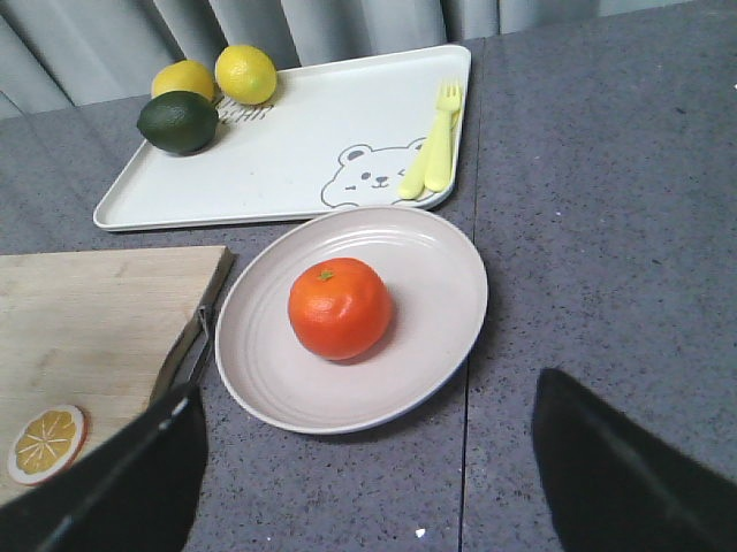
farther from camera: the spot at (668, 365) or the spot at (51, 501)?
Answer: spot at (668, 365)
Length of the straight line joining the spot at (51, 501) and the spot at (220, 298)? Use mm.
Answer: 407
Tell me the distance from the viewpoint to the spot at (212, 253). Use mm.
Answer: 491
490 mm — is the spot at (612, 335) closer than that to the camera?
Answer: Yes
